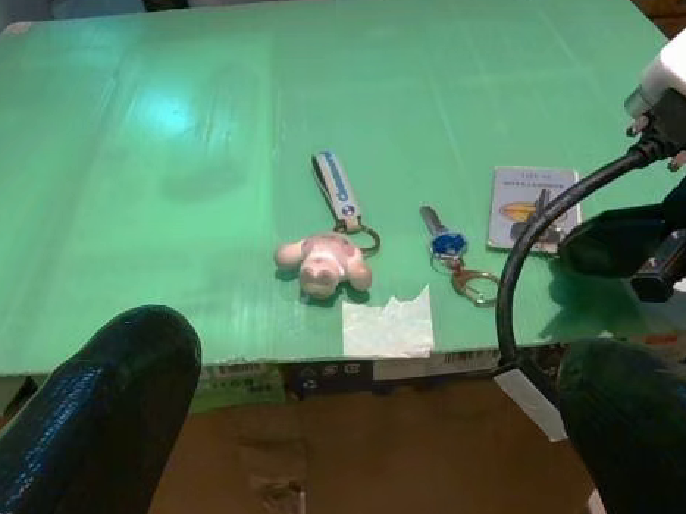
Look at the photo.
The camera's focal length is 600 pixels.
- the spot at [213, 463] distance from viewpoint: 0.39 m
- the spot at [475, 301] distance to camera: 0.31 m
- the spot at [63, 381] or the spot at [295, 185] in front: the spot at [63, 381]
- the spot at [390, 432] vs the spot at [388, 72] nearer: the spot at [390, 432]
- measured distance the spot at [390, 432] to the spot at [213, 463]: 0.12 m
